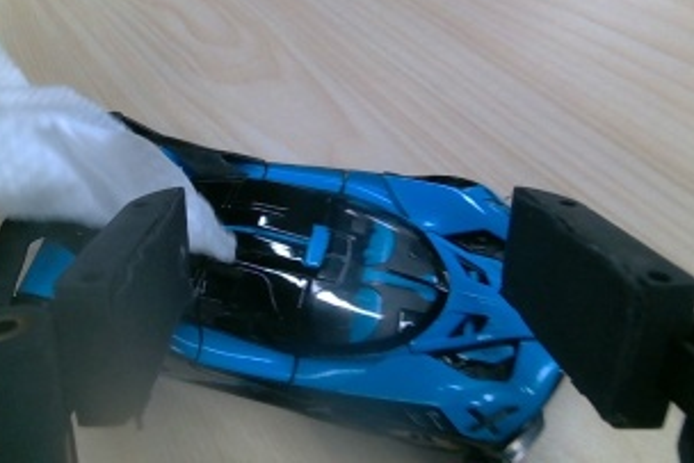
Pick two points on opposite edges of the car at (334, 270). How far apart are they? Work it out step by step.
Actual size ≈ 6.5 cm
Edge pixels: (308, 411), (353, 169)
Size in pixels = √((353 − 308)² + (411 − 169)²) = 246 px
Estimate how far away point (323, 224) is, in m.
0.124
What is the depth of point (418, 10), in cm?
22.0
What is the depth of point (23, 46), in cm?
24.6
